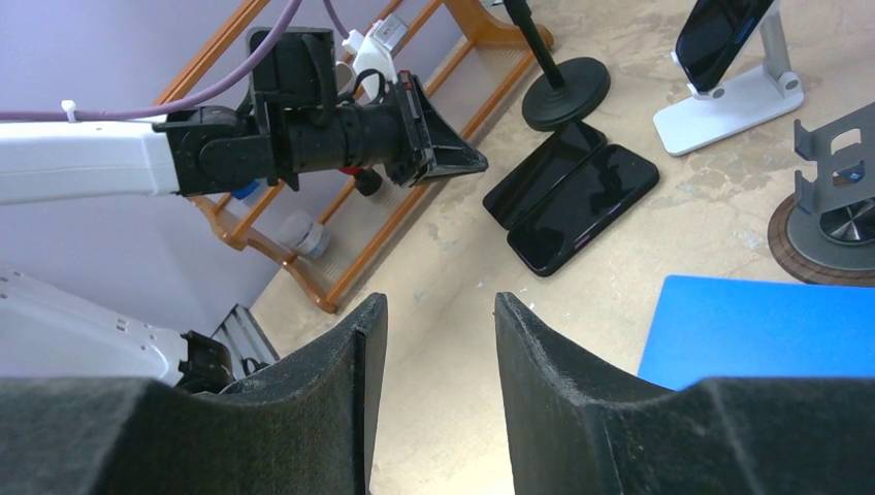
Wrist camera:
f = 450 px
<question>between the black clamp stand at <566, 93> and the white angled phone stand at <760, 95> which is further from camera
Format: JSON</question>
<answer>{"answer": "black clamp stand"}</answer>
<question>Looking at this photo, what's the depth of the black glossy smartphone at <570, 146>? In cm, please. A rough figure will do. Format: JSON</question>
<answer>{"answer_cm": 49}</answer>
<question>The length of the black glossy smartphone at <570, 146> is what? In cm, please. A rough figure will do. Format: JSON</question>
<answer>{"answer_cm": 15}</answer>
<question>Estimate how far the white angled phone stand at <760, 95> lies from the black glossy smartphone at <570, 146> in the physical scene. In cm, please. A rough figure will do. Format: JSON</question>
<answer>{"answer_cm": 18}</answer>
